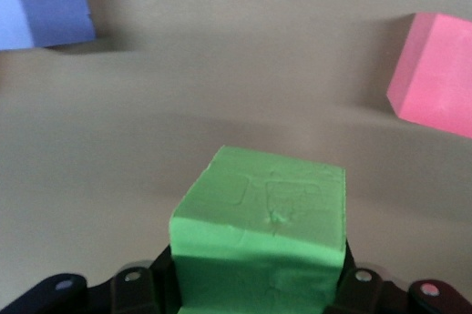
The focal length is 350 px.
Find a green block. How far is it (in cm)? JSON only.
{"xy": [258, 234], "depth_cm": 11.5}
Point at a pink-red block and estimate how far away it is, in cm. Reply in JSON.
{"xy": [465, 79], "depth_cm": 18.6}
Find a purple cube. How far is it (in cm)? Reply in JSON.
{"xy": [39, 7], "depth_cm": 22.7}
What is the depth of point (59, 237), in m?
0.351
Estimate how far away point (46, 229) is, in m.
0.351
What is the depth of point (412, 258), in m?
0.290
